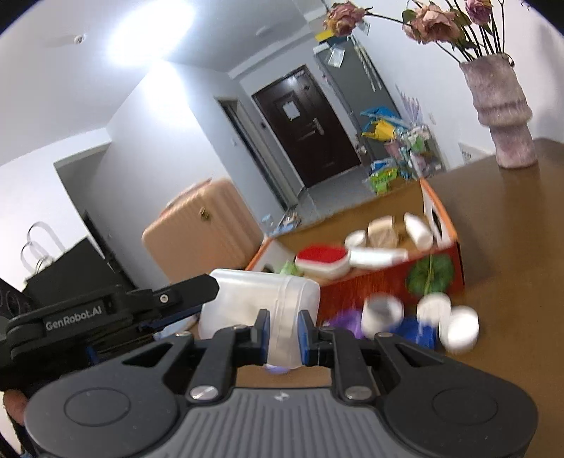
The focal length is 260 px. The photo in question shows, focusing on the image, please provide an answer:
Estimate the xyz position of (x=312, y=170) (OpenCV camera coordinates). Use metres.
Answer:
(0.525, -1.553, 4.660)

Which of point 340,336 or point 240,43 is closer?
point 340,336

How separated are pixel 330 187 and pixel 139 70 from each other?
11.032 feet

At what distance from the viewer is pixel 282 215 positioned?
3.677m

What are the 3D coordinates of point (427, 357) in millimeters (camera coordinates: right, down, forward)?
(46, 33, 70)

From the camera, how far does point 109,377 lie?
0.053m

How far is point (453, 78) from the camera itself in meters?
0.783

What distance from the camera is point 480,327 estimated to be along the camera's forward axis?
19.5cm

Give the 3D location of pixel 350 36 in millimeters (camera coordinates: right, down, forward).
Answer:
(729, -2364, 2036)

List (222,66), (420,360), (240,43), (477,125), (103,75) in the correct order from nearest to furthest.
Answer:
(420,360), (477,125), (103,75), (240,43), (222,66)

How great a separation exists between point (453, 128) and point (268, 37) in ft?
11.435

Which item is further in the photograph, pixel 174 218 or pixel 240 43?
pixel 240 43

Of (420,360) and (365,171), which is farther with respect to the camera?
(365,171)

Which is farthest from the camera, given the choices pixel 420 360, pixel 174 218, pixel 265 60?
pixel 265 60

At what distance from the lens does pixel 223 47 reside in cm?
274.8

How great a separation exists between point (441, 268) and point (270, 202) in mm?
3342

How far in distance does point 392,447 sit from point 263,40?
4.541 meters

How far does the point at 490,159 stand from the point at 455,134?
0.952 meters

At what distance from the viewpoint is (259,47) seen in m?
3.258

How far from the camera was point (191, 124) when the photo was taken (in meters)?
2.542

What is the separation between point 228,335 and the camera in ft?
0.296

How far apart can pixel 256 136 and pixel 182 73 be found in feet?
5.359

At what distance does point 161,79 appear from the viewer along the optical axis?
2309mm
